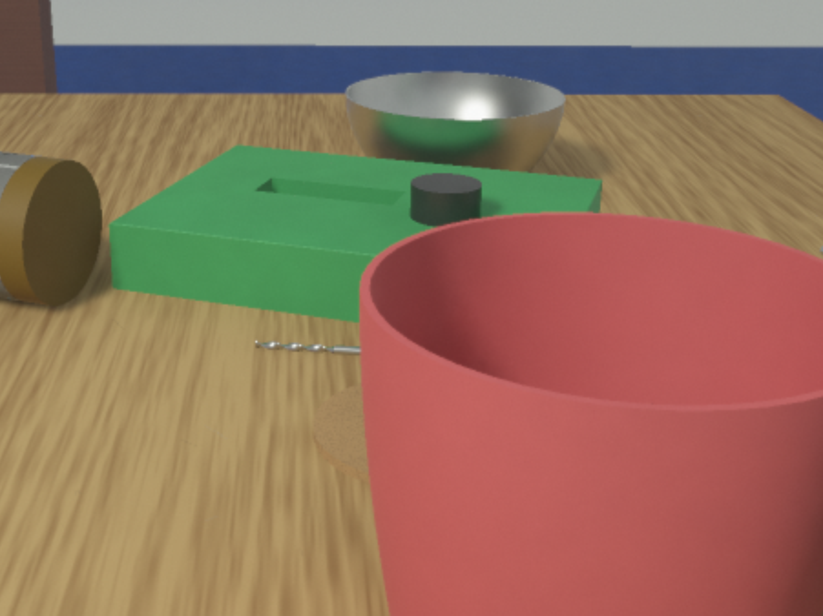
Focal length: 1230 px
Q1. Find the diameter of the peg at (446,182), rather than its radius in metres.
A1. 0.034

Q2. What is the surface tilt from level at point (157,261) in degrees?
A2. 90

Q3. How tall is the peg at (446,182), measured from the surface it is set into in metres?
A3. 0.017

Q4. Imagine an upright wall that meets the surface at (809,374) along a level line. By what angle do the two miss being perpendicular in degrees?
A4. 85

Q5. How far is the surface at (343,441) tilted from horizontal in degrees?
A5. 0

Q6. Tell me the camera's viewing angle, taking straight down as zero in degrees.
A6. 68

